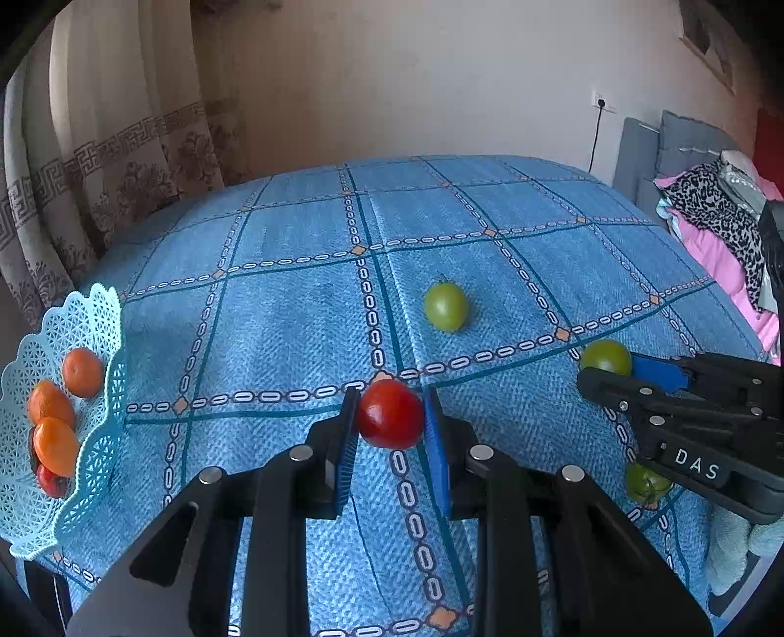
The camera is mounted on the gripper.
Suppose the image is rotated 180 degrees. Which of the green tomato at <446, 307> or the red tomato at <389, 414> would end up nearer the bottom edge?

The green tomato.

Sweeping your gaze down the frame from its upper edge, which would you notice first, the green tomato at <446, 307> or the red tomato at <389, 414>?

The green tomato.

